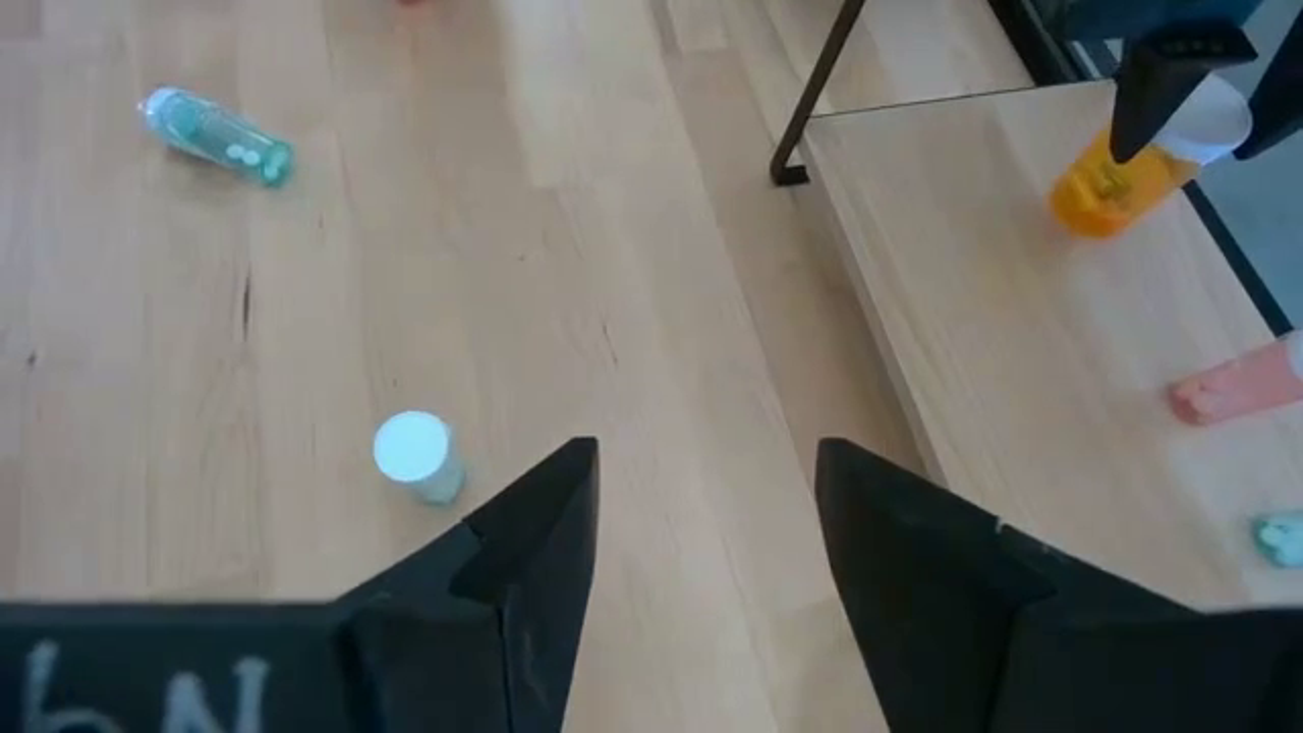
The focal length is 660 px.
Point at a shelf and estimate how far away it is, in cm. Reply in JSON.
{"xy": [978, 265], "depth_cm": 31.4}
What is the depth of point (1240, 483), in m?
0.288
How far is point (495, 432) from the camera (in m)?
0.304
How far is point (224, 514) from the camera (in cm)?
27.8
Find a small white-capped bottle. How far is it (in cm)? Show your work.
Pixel: (414, 453)
Edge pixels: (403, 485), (442, 421)
Size in the image = sqrt((442 - 403)^2 + (485 - 421)^2) = 75 px
Real size ≈ 2.6 cm
Distance = focal length * real size / size in the image = 660 * 2.6 / 75 = 22.9 cm
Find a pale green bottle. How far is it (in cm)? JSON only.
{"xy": [214, 135], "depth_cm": 32.5}
